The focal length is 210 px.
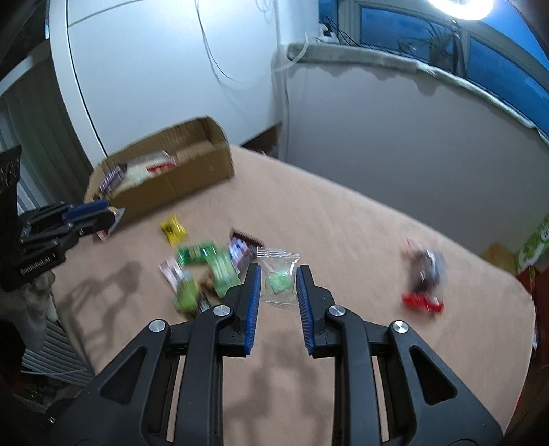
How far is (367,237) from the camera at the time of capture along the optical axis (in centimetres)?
23.9

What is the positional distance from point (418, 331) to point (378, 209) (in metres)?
0.169

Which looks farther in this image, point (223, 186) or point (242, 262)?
point (223, 186)

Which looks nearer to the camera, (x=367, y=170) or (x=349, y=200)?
(x=349, y=200)

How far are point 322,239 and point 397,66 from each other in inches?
21.31

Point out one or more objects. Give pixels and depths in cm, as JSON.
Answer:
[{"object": "yellow packet", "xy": [173, 227], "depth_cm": 25.8}, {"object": "blanket", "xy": [360, 240], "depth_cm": 23.8}, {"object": "dark red packet", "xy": [425, 274], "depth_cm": 17.1}, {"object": "box", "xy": [185, 181], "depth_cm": 28.9}]

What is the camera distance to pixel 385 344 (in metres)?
0.061

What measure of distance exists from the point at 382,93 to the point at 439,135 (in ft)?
0.680

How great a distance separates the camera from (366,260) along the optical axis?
219 mm

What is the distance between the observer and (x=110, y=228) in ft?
0.505

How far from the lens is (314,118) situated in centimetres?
69.5

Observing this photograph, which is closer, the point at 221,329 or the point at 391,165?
the point at 221,329

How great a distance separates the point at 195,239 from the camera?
9.98 inches

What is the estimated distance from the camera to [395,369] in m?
0.049

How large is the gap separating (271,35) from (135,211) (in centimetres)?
67.7

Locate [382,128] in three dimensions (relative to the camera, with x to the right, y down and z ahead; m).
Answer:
(0.331, -0.276, 0.556)

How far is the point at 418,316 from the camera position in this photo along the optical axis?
167mm

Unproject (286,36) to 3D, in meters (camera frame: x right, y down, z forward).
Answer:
(0.037, -0.641, 0.548)
